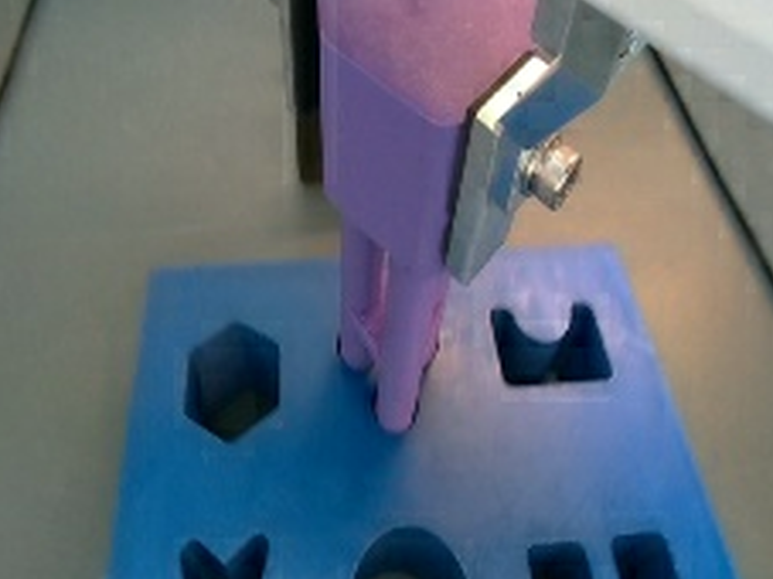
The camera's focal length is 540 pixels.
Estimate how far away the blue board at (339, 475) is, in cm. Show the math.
True size ≈ 22.7 cm
Endpoints: (124, 475), (696, 475)
Apparent size = 696 - 124 = 572 px
Depth = focal length × true size / apparent size = 540 × 22.7 / 572 = 21.4 cm
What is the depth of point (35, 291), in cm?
30.3
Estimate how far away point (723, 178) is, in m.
0.358
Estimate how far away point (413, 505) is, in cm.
20.5
